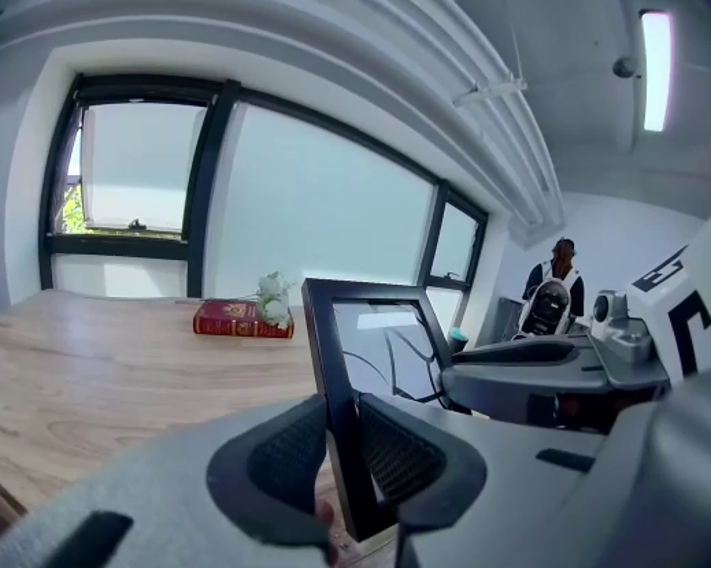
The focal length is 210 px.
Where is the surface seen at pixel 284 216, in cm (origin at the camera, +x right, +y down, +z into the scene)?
(-40.4, -39.0, 111.5)

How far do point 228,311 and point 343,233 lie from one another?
96.7 cm

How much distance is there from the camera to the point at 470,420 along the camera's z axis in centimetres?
6.2

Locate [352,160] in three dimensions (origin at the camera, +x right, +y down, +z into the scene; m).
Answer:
(-0.009, -0.805, 1.242)

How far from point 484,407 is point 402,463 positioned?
2.66 inches

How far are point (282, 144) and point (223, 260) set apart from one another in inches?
28.75

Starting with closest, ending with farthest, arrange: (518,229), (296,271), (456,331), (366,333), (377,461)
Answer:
(377,461), (366,333), (296,271), (456,331), (518,229)

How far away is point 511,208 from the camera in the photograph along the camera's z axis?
193.0 centimetres

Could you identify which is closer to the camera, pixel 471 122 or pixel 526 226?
pixel 471 122

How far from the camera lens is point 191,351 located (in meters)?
0.366

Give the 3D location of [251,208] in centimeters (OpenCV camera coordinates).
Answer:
(-55.8, -41.6, 100.8)

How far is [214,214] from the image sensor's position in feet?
2.968

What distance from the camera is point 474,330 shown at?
217.0cm

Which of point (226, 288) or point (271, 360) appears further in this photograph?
point (226, 288)

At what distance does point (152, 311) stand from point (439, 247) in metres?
2.021

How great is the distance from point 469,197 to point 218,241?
2.154 meters

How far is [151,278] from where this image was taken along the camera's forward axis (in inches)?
30.38

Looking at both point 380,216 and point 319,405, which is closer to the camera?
point 319,405

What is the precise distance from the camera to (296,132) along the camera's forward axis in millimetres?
1013

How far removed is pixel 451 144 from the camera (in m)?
1.223

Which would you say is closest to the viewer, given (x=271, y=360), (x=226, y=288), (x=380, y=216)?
(x=271, y=360)

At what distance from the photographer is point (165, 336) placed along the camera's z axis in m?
0.381

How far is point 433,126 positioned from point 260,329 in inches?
57.84
